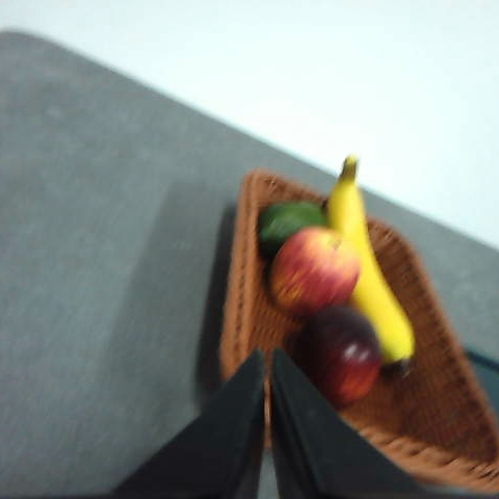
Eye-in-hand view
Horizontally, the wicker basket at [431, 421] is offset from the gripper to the right.
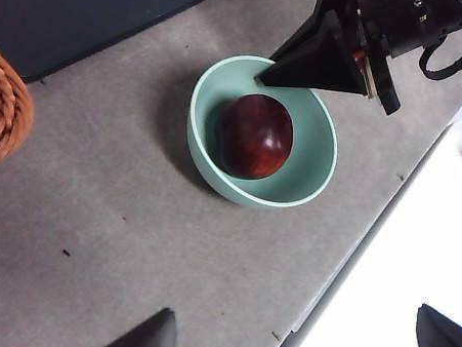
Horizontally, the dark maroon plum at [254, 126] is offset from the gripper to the left.
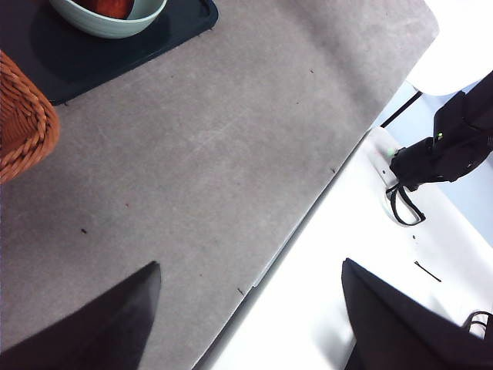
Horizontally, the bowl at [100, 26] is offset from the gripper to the left.
